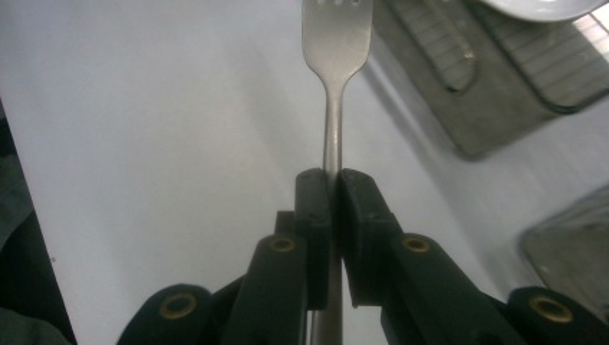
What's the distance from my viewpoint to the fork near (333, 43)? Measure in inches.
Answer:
3.5 in
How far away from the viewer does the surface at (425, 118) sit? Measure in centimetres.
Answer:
19.6 cm
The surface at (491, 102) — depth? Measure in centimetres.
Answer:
13.9 cm
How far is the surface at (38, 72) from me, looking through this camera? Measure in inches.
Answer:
8.7 in
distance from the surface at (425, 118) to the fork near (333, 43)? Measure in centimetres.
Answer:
12.6 cm
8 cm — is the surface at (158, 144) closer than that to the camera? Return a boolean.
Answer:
False
